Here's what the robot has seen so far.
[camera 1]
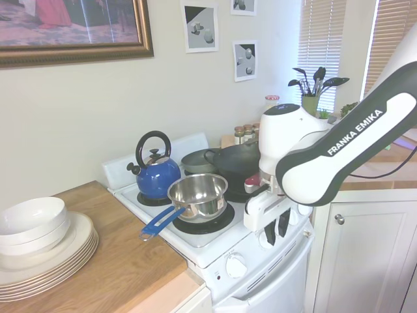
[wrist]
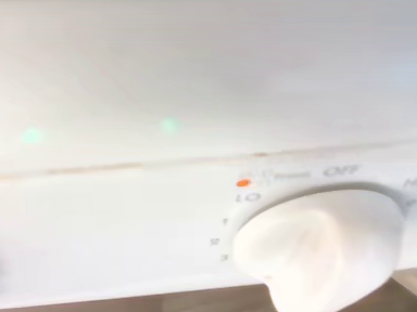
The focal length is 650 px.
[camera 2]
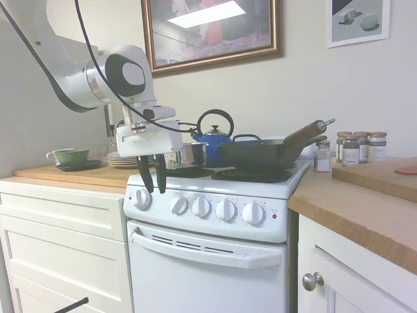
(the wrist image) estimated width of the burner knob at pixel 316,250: 1.9 inches.
